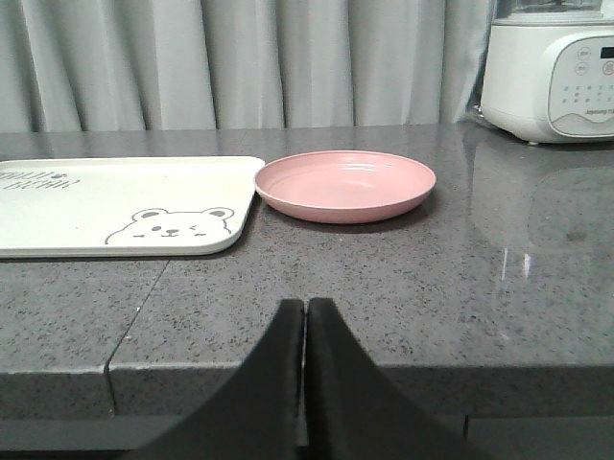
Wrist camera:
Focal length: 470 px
### So how far away from us is the spot at (94, 34) in this picture?
(a) 45 cm
(b) 25 cm
(c) 83 cm
(c)

### So how far away from us is the spot at (458, 308) in this picture?
(a) 33 cm
(b) 18 cm
(a)

### So how far away from us is the spot at (491, 310) in this picture?
(a) 56 cm
(b) 19 cm
(c) 11 cm
(d) 33 cm
(d)

### So how far away from us is the spot at (397, 213) in this picture?
(a) 46 cm
(b) 96 cm
(a)

### So how far away from us is the spot at (460, 199) in this picture?
(a) 52 cm
(b) 7 cm
(c) 26 cm
(d) 13 cm
(a)

### So how far away from us is the spot at (288, 199) in this picture?
(a) 13 cm
(b) 7 cm
(c) 26 cm
(d) 52 cm
(d)

